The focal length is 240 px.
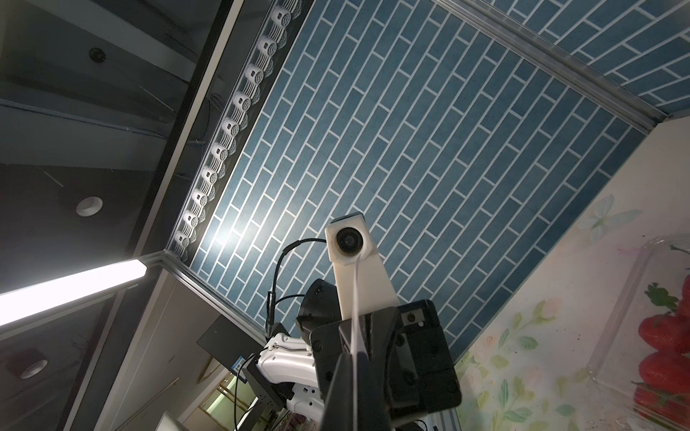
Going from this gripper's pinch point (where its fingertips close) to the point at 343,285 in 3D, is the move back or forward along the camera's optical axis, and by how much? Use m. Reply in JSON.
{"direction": "forward", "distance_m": 0.073}

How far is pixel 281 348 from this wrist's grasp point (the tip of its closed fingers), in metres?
0.370

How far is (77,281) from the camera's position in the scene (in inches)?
23.19

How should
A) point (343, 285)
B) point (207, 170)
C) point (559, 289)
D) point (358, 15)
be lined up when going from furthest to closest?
1. point (207, 170)
2. point (358, 15)
3. point (559, 289)
4. point (343, 285)

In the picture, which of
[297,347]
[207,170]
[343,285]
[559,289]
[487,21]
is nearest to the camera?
[343,285]

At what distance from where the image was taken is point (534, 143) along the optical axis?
586 millimetres

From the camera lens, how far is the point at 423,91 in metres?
0.625

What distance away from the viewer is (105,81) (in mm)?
1698

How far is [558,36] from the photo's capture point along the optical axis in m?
0.507

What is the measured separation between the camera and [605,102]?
53.3 centimetres

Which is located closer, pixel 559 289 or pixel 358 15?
pixel 559 289

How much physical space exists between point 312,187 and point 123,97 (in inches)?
82.05

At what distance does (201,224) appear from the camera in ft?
2.668

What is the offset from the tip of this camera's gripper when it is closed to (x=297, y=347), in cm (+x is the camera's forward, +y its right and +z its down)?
(30.9, -8.5, 14.3)

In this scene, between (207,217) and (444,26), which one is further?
(207,217)

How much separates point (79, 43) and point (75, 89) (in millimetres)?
264

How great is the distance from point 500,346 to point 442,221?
0.966ft

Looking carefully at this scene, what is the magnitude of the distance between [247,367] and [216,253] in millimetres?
492

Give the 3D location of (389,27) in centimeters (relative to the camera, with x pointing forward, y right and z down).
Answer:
(62.4, 10.5, -47.1)

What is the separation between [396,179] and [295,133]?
12.61 inches

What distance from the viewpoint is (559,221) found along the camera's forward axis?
59.5 centimetres

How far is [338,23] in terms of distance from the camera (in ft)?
2.126

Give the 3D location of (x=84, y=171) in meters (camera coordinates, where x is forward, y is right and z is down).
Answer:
(1.751, -1.909, -0.352)

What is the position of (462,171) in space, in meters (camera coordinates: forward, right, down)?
(0.627, 0.296, -0.123)

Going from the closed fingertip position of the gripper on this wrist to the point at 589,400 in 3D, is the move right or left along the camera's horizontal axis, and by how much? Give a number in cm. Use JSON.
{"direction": "right", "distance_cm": 33.5}

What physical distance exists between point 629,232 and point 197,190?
1.059 m
